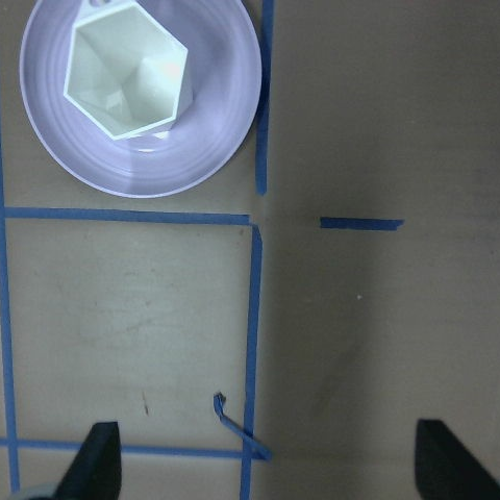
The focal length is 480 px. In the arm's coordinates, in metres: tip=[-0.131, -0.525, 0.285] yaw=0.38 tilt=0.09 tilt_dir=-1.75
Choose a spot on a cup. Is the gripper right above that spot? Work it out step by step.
Cup: pixel (127, 72)
Spot straight below the gripper: (260, 257)
Gap right in the picture: about -0.114 m
Gap up in the picture: about 0.165 m
Picture right, in the arm's axes = (cos(yaw), sin(yaw)) = (cos(0.38), sin(0.38)) = (0.929, 0.371)
Picture up, in the arm's axes = (-sin(yaw), cos(yaw)) = (-0.371, 0.929)
Move = gap right * picture right + gap up * picture up = -0.114 * (0.929, 0.371) + 0.165 * (-0.371, 0.929) = (-0.167, 0.111) m
Goal = tip + move = (-0.131, -0.525) + (-0.167, 0.111) = (-0.298, -0.414) m
Length of the move = sqrt((-0.167)^2 + 0.111^2) = 0.201 m
Lined up (within 0.02 m)? 0.201 >= 0.02, so no
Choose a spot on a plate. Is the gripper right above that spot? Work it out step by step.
Plate: pixel (164, 164)
Spot straight below the gripper: (260, 257)
Gap right in the picture: about -0.085 m
Gap up in the picture: about 0.087 m
Picture right, in the arm's axes = (cos(yaw), sin(yaw)) = (cos(0.38), sin(0.38)) = (0.929, 0.371)
Picture up, in the arm's axes = (-sin(yaw), cos(yaw)) = (-0.371, 0.929)
Move = gap right * picture right + gap up * picture up = -0.085 * (0.929, 0.371) + 0.087 * (-0.371, 0.929) = (-0.111, 0.049) m
Goal = tip + move = (-0.131, -0.525) + (-0.111, 0.049) = (-0.242, -0.476) m
Length of the move = sqrt((-0.111)^2 + 0.049^2) = 0.121 m
Lined up (within 0.02 m)? 0.121 >= 0.02, so no
